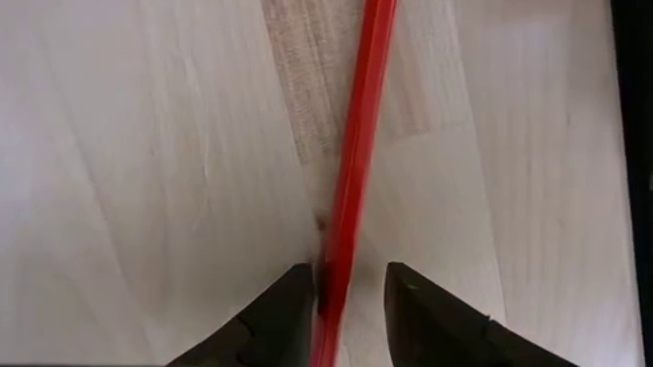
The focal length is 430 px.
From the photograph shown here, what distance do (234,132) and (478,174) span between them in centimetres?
6.1

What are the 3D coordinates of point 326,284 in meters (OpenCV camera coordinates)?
(0.000, 0.021, 0.089)

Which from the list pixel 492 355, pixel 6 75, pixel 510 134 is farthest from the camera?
pixel 510 134

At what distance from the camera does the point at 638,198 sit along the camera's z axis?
0.398 ft

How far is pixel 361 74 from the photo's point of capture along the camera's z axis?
100 mm

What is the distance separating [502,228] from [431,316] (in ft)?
0.166

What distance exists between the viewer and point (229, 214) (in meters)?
0.099

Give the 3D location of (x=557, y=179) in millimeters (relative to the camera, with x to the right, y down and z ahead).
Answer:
(60, -1, 114)

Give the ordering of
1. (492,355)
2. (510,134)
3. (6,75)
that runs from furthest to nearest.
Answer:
1. (510,134)
2. (6,75)
3. (492,355)

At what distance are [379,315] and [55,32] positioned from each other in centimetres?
9.7

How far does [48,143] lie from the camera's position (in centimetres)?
9.0

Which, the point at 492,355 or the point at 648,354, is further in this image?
the point at 648,354

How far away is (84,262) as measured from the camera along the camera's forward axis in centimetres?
9.4

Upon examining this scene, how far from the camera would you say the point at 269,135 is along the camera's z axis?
9.9 cm

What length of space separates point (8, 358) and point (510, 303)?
0.125 meters

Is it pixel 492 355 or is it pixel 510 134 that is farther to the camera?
pixel 510 134

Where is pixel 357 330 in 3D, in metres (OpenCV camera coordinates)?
(0.008, 0.038, 0.108)

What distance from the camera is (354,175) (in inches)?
4.01

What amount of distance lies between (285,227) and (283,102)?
2.9 cm

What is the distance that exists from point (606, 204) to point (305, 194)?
82 mm

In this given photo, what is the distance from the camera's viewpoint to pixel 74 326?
0.095 meters

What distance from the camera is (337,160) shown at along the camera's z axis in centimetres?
10.3
